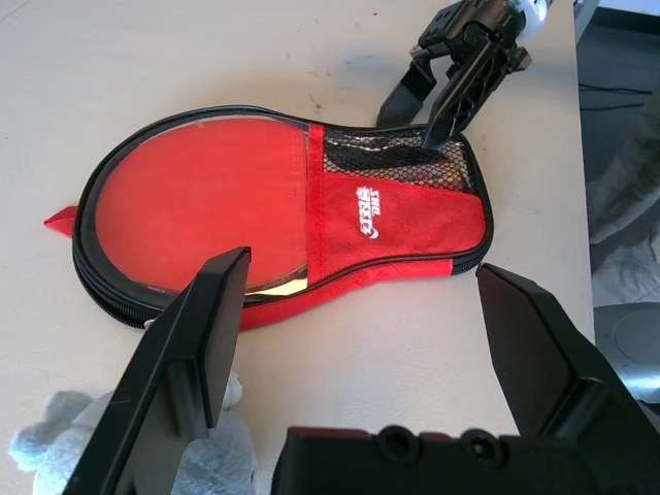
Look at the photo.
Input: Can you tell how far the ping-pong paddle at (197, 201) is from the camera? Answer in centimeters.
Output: 29.8
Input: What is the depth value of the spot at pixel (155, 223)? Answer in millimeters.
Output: 286
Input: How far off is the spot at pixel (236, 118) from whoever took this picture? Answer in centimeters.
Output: 33.6
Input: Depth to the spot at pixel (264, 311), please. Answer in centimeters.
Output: 25.5
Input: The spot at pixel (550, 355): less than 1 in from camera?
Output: No
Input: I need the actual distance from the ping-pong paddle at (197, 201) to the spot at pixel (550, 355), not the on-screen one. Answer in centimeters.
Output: 26.3
